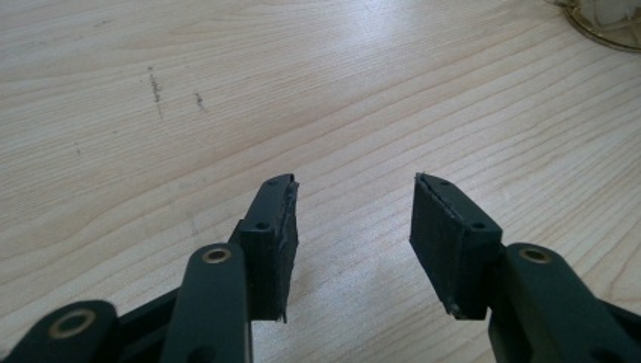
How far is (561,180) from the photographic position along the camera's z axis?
151mm

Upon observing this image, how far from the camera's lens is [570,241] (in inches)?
5.40

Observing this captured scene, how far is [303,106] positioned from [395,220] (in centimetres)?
7.7

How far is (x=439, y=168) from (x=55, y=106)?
20.4cm

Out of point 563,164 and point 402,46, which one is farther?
point 402,46

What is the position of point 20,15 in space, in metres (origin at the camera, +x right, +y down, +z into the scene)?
(-0.196, -0.108, 0.213)

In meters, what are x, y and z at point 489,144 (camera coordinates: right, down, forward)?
(0.083, -0.018, 0.161)

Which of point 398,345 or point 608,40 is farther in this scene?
point 608,40

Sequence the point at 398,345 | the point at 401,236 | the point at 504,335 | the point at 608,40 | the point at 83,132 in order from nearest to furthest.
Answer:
the point at 504,335
the point at 398,345
the point at 401,236
the point at 83,132
the point at 608,40

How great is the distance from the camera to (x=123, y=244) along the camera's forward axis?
0.140 m

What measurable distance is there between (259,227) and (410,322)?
7.8 cm

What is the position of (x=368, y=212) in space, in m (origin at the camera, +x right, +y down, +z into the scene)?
(0.021, 0.014, 0.145)

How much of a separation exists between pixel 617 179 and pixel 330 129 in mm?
136

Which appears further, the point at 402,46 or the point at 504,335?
the point at 402,46

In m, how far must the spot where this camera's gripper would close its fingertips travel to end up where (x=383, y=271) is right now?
0.038

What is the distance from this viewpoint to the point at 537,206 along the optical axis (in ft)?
0.476

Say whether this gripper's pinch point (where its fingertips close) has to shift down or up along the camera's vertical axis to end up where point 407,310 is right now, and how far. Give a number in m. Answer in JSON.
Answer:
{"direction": "down", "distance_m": 0.042}

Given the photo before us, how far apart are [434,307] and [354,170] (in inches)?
2.67

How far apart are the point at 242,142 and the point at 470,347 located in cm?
13.1

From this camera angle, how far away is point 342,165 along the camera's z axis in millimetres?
157

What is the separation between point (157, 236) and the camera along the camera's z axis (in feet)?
0.462

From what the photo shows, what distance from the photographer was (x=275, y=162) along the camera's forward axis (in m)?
0.158

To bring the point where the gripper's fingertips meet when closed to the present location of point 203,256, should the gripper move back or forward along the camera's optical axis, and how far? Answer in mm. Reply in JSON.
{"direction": "back", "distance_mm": 42}

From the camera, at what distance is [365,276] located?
0.132 meters

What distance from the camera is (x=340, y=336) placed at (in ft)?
0.398

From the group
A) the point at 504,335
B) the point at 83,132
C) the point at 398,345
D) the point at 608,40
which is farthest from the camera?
the point at 608,40

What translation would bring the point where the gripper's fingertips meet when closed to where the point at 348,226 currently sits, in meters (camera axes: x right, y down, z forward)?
(0.002, 0.012, 0.029)
